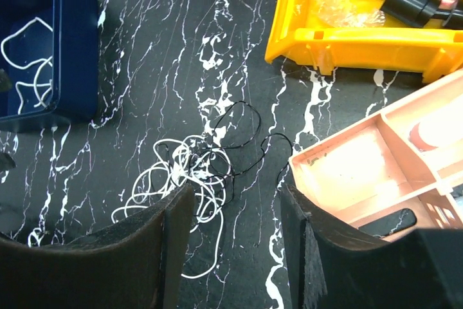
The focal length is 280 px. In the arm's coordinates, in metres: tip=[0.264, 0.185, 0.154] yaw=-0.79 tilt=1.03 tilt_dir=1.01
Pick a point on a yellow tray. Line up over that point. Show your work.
Yellow tray: pixel (432, 51)
Where the gripper would land: (291, 189)
Offset right in the picture ~ 0.115 m
Offset up in the picture ~ 0.093 m
Picture right, in the arm's axes = (cos(yaw), sin(yaw)) = (cos(-0.79), sin(-0.79)) = (0.704, -0.710)
Picture up, in the arm's axes = (-sin(yaw), cos(yaw)) = (0.710, 0.704)
Move = offset right * picture right + offset up * picture up = 0.115 * (0.704, -0.710) + 0.093 * (0.710, 0.704) = (0.147, -0.016) m
Target = tip + move = (0.264, 0.185) + (0.147, -0.016) = (0.411, 0.169) m
Length of the move = sqrt(0.147**2 + (-0.016)**2) = 0.148 m
Already lined up (within 0.02 m)? 0.148 >= 0.02, so no
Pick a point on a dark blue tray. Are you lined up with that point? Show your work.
Dark blue tray: pixel (70, 44)
Where the gripper would land: (291, 189)
Offset right in the picture ~ -0.262 m
Offset up in the picture ~ 0.183 m
Picture right, in the arm's axes = (cos(yaw), sin(yaw)) = (cos(-0.79), sin(-0.79)) = (0.704, -0.710)
Picture up, in the arm's axes = (-sin(yaw), cos(yaw)) = (0.710, 0.704)
Move = offset right * picture right + offset up * picture up = -0.262 * (0.704, -0.710) + 0.183 * (0.710, 0.704) = (-0.055, 0.315) m
Target = tip + move = (0.264, 0.185) + (-0.055, 0.315) = (0.209, 0.500) m
Length of the move = sqrt((-0.055)**2 + 0.315**2) = 0.320 m
Lined up (within 0.02 m)? 0.320 >= 0.02, so no
